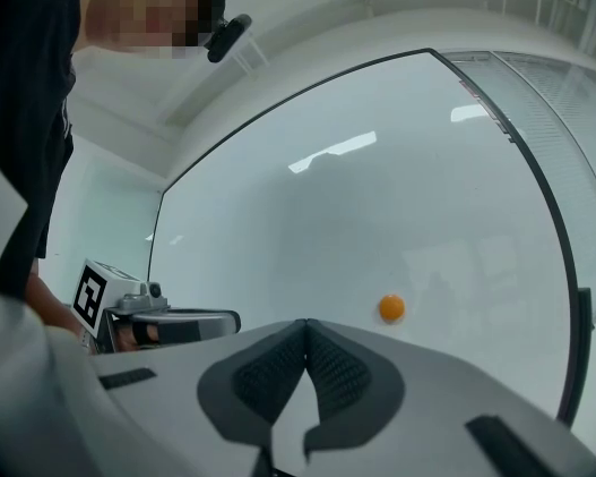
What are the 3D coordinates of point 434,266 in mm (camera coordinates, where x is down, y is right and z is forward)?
(36, 171, 177)

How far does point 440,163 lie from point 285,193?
0.877 feet

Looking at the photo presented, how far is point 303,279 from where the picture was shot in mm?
266

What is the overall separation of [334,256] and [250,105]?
1.572m

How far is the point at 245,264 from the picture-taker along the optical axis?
1.094 ft

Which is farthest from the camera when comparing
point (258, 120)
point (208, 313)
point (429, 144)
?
point (258, 120)

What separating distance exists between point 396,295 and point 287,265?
0.563 ft

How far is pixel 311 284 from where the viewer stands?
25.8cm

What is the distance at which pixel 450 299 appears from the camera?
0.521ft

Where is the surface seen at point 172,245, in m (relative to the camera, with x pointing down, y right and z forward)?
(0.026, -0.451, 0.538)

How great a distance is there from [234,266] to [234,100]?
6.304ft

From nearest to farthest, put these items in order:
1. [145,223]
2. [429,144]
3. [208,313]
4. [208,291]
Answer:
1. [208,313]
2. [429,144]
3. [208,291]
4. [145,223]

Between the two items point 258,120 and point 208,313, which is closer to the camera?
point 208,313

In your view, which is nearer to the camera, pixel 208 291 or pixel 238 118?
pixel 208 291

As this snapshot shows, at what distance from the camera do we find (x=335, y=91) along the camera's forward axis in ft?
1.058

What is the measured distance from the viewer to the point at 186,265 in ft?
1.499

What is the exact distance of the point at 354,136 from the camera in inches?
10.79

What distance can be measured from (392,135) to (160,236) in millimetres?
882

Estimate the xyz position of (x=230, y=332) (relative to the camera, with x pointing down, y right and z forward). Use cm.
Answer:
(9.5, -6.9, 15.6)

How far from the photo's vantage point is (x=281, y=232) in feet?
1.008

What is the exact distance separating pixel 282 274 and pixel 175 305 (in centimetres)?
41.6

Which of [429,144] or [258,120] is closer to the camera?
[429,144]

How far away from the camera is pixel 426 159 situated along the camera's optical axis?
0.666ft
